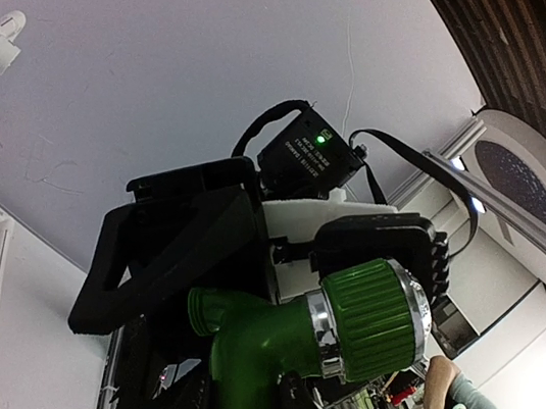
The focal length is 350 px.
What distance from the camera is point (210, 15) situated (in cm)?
55.4

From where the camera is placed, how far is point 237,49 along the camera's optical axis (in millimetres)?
591

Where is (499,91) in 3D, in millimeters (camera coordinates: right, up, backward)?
(1775, 871, -2224)

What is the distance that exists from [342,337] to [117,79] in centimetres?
63.1

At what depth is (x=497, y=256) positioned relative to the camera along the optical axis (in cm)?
436.6

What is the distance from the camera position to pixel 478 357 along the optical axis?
3945 millimetres

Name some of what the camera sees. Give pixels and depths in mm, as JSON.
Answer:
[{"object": "ribbed knob", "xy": [369, 317], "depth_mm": 93}, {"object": "green spout", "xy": [242, 366], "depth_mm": 90}]

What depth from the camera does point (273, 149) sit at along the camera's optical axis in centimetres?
22.2

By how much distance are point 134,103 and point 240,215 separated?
562mm

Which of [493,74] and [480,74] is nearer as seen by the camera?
[493,74]

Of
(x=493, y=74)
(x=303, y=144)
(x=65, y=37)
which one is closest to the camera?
(x=303, y=144)

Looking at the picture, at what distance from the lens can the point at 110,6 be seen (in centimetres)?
50.8

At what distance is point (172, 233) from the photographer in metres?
0.149

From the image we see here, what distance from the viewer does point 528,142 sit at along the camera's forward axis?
82.95 inches

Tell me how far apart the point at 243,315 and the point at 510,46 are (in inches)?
97.82

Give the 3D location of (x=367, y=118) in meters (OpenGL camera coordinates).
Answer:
(0.201, 0.179, -0.701)

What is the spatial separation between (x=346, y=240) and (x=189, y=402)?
9.0cm

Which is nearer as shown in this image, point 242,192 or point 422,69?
point 242,192
